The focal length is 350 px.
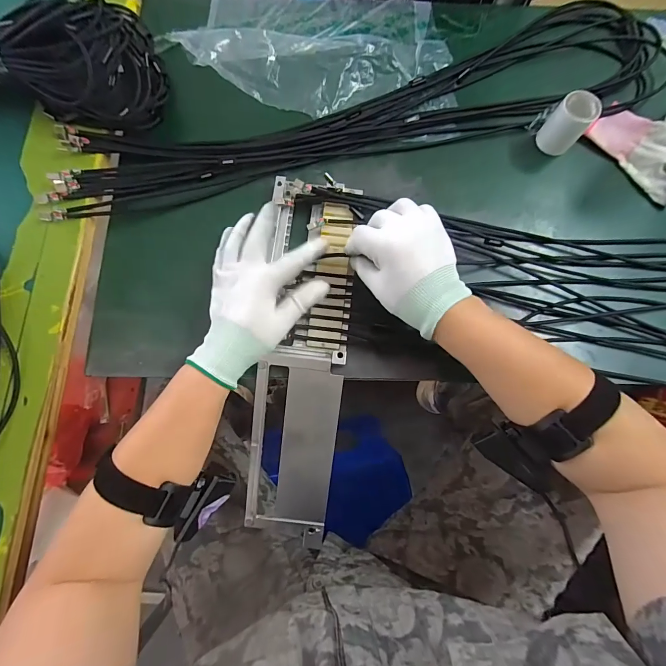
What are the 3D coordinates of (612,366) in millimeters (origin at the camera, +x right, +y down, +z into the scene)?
(295, 36, 371)

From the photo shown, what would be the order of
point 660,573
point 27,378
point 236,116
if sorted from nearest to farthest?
point 660,573 → point 27,378 → point 236,116

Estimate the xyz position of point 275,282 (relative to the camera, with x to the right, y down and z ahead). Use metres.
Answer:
(-0.056, -0.048, 0.328)

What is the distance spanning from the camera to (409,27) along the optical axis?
45.3 centimetres

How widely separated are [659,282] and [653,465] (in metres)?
0.245

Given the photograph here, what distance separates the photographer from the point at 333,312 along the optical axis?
0.364 metres

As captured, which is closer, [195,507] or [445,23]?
[195,507]

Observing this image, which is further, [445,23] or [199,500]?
[445,23]

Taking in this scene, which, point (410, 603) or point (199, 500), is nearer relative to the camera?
point (410, 603)

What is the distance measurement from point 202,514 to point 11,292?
0.294 metres

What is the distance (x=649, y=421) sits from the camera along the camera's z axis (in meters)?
0.275

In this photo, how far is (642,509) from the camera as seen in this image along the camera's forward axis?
273mm

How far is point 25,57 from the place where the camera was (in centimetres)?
34.1

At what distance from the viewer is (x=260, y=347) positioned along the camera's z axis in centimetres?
31.3

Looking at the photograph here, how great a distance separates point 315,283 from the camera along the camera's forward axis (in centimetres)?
32.7

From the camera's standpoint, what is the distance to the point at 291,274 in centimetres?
33.6

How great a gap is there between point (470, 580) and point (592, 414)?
22.5 cm

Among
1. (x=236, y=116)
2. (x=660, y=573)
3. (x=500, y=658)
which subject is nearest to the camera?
(x=500, y=658)

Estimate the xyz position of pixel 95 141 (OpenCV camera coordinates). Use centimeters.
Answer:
(-26.5, -21.4, 38.1)

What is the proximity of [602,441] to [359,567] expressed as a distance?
11.10 inches

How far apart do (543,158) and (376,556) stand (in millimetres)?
532

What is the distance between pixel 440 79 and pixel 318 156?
0.608ft

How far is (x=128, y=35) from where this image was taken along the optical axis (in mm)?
364
